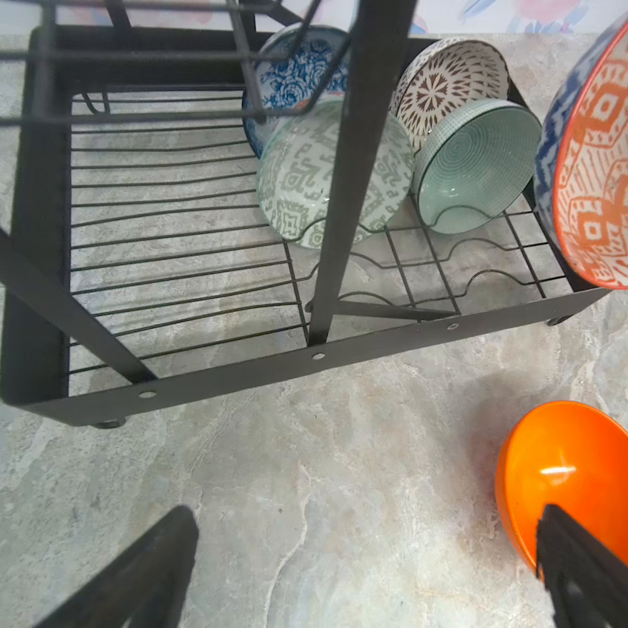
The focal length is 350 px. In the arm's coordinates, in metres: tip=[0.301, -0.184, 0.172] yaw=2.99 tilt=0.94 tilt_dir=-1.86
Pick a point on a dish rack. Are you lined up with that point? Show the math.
Dish rack: pixel (167, 306)
Where the gripper would land if lowered straight down: (319, 516)
Error right in the picture ≈ -0.123 m
Error up in the picture ≈ 0.136 m
Picture right, in the arm's axes = (cos(yaw), sin(yaw)) = (cos(2.99), sin(2.99)) = (-0.989, 0.151)
Picture up, in the arm's axes = (-sin(yaw), cos(yaw)) = (-0.151, -0.989)
Move = error right * picture right + error up * picture up = -0.123 * (-0.989, 0.151) + 0.136 * (-0.151, -0.989) = (0.101, -0.153) m
New position = tip + move = (0.301, -0.184) + (0.101, -0.153) = (0.402, -0.337) m
Distance to move = sqrt(0.101^2 + (-0.153)^2) = 0.183 m
Lined up (within 0.02 m)? 0.183 >= 0.02, so no
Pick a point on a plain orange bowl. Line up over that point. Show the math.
Plain orange bowl: pixel (572, 461)
Where the gripper would land if lowered straight down: (319, 516)
Error right in the picture ≈ 0.176 m
Error up in the picture ≈ 0.030 m
Picture right, in the arm's axes = (cos(yaw), sin(yaw)) = (cos(2.99), sin(2.99)) = (-0.989, 0.151)
Picture up, in the arm's axes = (-sin(yaw), cos(yaw)) = (-0.151, -0.989)
Move = error right * picture right + error up * picture up = 0.176 * (-0.989, 0.151) + 0.030 * (-0.151, -0.989) = (-0.179, -0.003) m
New position = tip + move = (0.301, -0.184) + (-0.179, -0.003) = (0.122, -0.187) m
Distance to move = sqrt((-0.179)^2 + (-0.003)^2) = 0.179 m
Lined up to begin with (within 0.02 m)? 0.179 >= 0.02, so no
